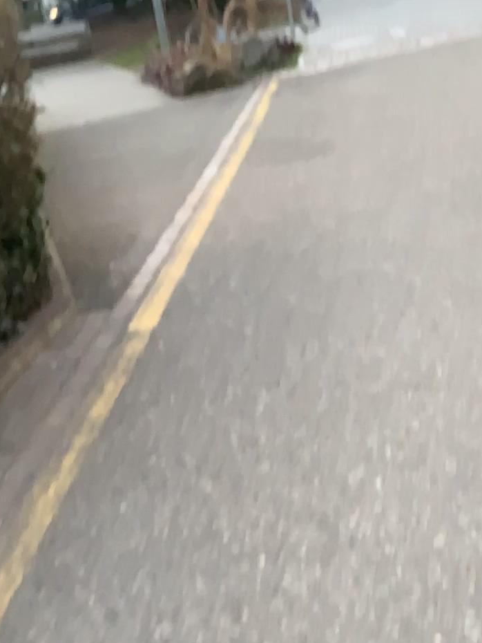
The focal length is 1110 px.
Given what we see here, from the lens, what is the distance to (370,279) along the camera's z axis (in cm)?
504

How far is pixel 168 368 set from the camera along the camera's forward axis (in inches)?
178

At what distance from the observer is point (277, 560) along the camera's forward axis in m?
2.84

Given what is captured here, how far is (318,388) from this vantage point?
395 centimetres

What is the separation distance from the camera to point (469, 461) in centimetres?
316

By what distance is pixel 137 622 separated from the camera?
8.79ft

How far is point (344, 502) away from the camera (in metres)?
3.07

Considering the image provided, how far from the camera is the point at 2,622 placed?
2.82m

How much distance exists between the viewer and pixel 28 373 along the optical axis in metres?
4.68
